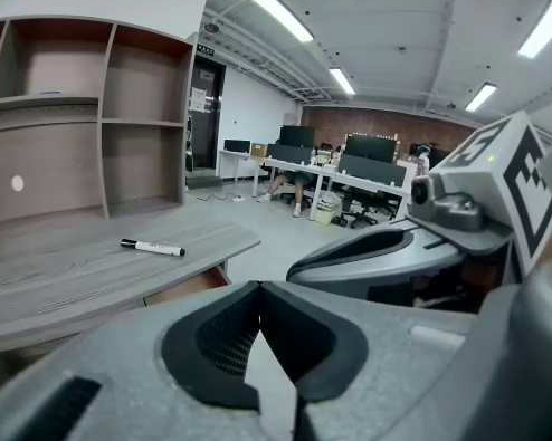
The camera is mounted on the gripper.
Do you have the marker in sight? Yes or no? yes
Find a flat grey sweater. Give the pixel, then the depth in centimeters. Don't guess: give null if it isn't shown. null
